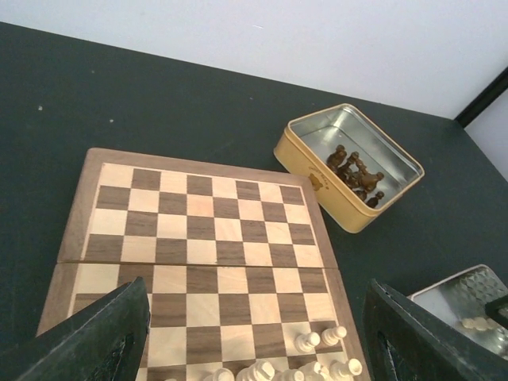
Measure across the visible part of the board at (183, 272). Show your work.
Physical size ≈ 28.8 cm
Opposite edges: (59, 256), (344, 294)
Size in pixels = √((344 - 59)² + (294 - 256)²) = 288 px
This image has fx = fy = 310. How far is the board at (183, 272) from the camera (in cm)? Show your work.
Distance = focal length × physical size / size in pixels = 310 × 28.8 / 288 = 31.0 cm
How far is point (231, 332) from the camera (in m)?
0.282
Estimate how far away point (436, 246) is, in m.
0.484
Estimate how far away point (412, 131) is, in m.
0.708
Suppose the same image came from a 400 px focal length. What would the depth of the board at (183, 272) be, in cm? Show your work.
Distance = focal length × physical size / size in pixels = 400 × 28.8 / 288 = 40.0 cm
